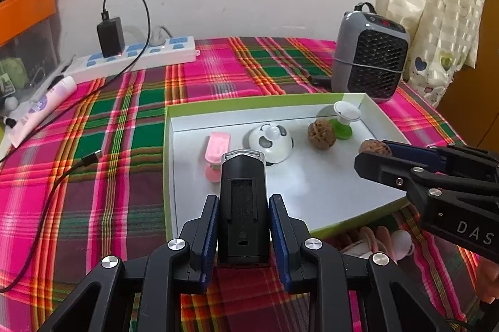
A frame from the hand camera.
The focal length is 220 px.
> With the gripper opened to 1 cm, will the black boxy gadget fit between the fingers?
nope
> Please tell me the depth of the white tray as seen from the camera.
19.0 cm
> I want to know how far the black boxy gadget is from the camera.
10.7 cm
